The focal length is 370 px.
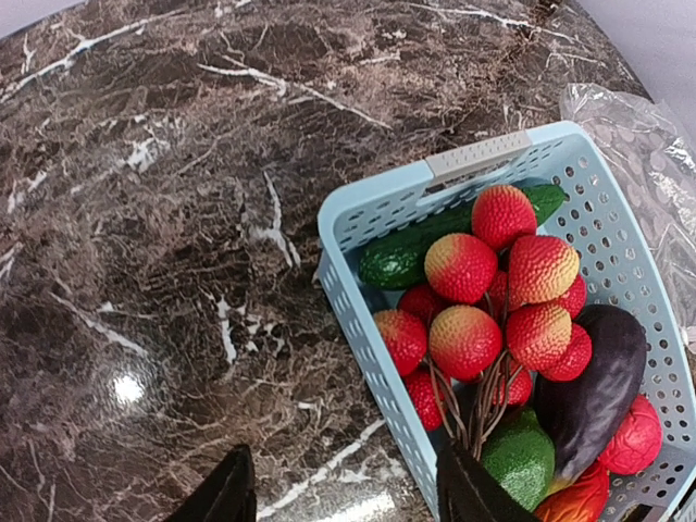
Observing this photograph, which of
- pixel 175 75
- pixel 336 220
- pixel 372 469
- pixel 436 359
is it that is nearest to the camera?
pixel 336 220

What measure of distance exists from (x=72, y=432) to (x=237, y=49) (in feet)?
1.050

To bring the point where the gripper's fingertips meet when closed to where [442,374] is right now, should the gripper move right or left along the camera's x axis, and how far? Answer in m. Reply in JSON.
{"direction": "right", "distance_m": 0.054}

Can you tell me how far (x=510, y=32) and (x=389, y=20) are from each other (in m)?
0.167

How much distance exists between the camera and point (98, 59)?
25.4 centimetres

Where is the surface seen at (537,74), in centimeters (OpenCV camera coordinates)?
(22.7, -21.4, 34.7)

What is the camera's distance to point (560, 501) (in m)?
0.186

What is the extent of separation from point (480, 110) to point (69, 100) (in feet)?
1.200

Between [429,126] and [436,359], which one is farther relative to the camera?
[429,126]

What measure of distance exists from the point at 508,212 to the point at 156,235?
0.215 metres

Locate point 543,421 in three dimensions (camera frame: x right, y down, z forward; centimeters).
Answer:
(13.6, 10.6, 20.7)

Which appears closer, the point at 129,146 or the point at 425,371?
the point at 425,371

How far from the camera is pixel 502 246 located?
0.622 feet

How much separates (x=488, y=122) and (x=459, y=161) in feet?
0.544

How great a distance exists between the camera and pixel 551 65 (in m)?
0.361

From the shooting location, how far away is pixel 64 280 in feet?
0.674

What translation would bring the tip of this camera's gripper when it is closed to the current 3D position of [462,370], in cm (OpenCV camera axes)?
(6.0, 0.0, 8.2)

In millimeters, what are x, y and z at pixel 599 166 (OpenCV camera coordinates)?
(182, -67, 211)

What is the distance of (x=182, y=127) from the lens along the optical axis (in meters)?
0.250

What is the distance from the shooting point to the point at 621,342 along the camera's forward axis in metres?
0.187

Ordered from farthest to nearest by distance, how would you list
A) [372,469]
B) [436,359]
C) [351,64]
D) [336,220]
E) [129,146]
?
1. [351,64]
2. [129,146]
3. [372,469]
4. [436,359]
5. [336,220]

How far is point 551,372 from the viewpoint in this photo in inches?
7.19

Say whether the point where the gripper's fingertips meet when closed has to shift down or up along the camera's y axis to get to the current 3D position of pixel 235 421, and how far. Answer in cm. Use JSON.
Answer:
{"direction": "down", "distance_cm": 4.1}

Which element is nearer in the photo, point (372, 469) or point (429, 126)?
point (372, 469)

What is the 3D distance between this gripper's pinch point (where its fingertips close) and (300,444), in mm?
131

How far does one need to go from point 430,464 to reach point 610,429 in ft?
0.460

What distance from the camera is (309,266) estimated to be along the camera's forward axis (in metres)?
0.239
